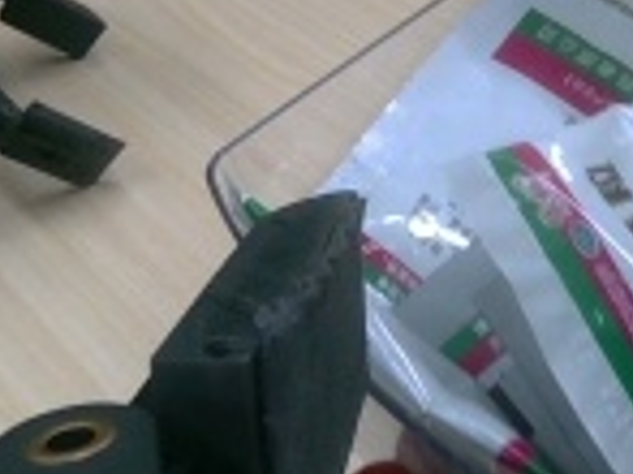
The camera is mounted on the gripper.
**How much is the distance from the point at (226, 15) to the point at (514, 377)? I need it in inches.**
15.4 in

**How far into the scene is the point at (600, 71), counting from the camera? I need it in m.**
0.174 m

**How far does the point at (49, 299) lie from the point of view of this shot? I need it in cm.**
35.7 cm

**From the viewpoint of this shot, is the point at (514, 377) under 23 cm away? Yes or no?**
yes

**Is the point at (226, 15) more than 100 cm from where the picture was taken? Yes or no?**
no

